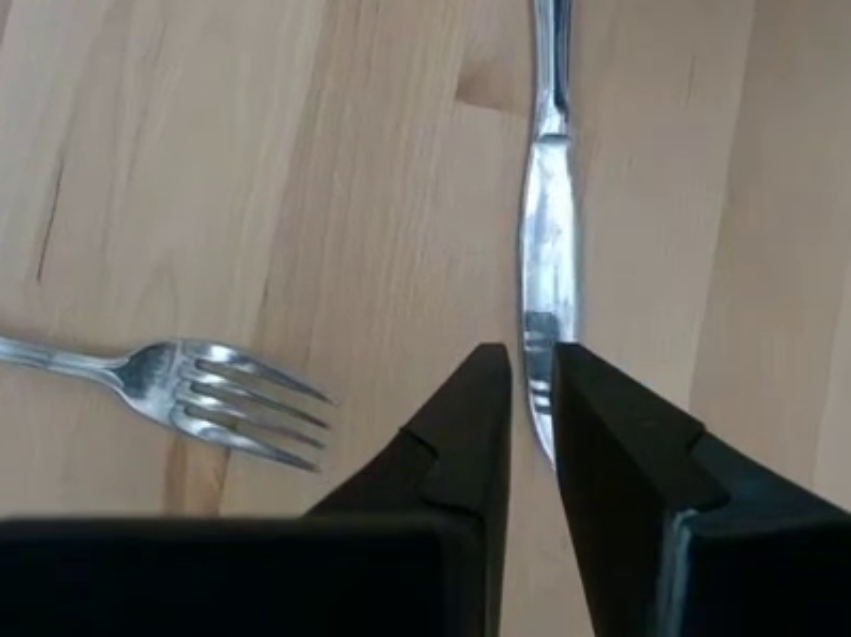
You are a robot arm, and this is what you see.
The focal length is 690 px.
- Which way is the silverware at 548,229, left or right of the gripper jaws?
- Right
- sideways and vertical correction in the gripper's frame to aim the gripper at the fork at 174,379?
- Left by 9.8 cm; down by 5.0 cm
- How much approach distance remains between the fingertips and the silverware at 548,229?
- 11.6 cm
